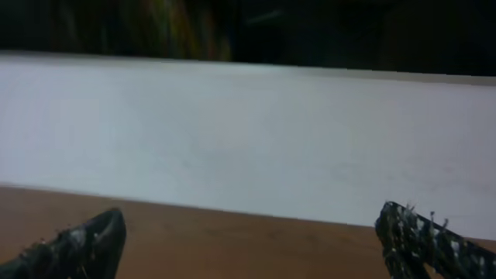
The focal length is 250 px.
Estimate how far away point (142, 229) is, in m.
0.534
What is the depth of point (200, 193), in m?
0.660
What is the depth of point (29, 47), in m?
0.687
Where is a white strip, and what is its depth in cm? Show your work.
Position in the image: (274, 140)
Opposite edges: (241, 211), (256, 66)
Apparent size = sqrt((256 - 241)^2 + (211 - 66)^2) = 146 px
True size ≈ 36.8 cm
Depth = focal length * true size / apparent size = 250 * 36.8 / 146 = 63.0 cm
